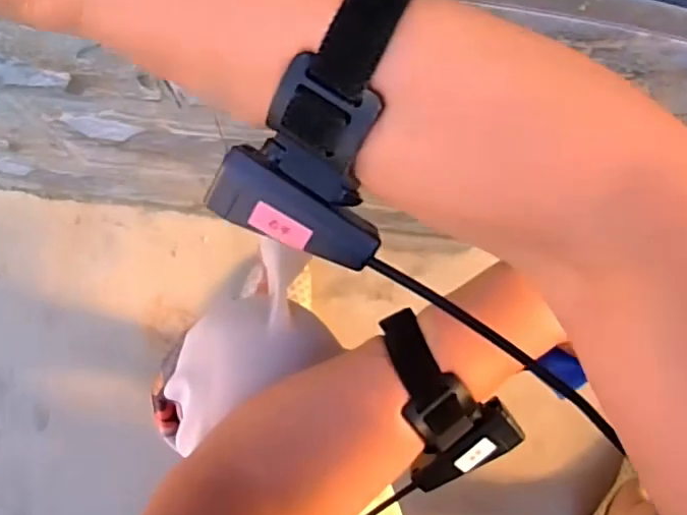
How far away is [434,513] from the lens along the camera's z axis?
0.838m

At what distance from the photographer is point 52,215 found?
878mm

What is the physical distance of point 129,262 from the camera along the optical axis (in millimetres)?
871

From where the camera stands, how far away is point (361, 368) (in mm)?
355

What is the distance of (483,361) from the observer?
34.8cm

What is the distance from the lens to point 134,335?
85.7 centimetres

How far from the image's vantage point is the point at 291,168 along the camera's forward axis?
0.238 metres

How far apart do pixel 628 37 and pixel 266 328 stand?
0.889 feet

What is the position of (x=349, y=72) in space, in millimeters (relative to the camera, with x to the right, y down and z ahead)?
(2, -61, 201)

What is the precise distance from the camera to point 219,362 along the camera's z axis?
1.256ft

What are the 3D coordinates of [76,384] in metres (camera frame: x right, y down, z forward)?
(-0.385, 0.192, 0.845)

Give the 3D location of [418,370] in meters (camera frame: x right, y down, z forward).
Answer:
(0.040, 0.060, 0.328)

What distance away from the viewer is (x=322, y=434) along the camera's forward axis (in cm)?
34.0
